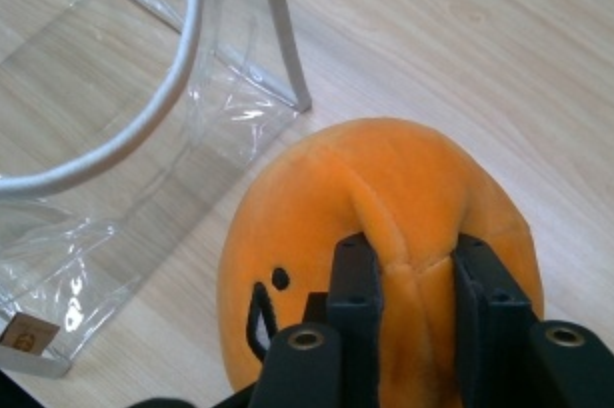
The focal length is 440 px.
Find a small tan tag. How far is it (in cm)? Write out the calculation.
Location: (29, 333)
Opposite edges: (7, 327), (48, 343)
Span in pixels = √((48 - 7)² + (343 - 327)²) = 44 px
Physical span ≈ 2.5 cm
Depth = focal length · physical span / span in pixels = 440 · 2.5 / 44 = 25.0 cm
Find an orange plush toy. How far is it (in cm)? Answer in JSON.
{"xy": [377, 179], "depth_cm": 10.6}
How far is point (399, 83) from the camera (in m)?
0.343
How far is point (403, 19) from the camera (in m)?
0.358
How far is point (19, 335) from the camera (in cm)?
23.1
